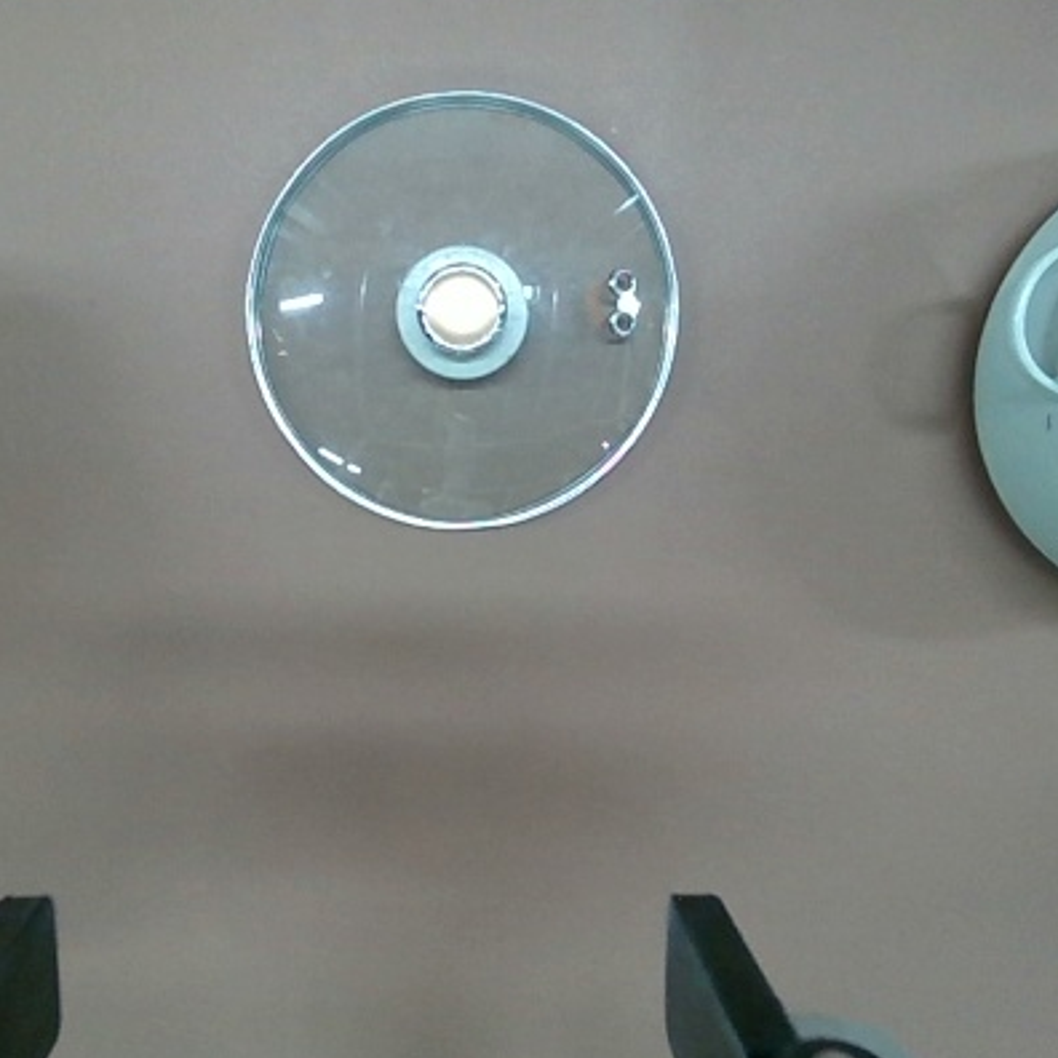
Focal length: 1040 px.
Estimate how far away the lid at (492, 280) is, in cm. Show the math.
Actual span ≈ 23.9 cm
Opposite edges: (309, 464), (615, 158)
Span in the image = √((615 − 309)² + (464 − 158)²) = 433 px
Distance = focal length × actual span / span in the image = 1040 × 23.9 / 433 = 57.4 cm
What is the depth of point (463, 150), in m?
0.565
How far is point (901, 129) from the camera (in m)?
0.555
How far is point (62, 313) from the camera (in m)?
0.586
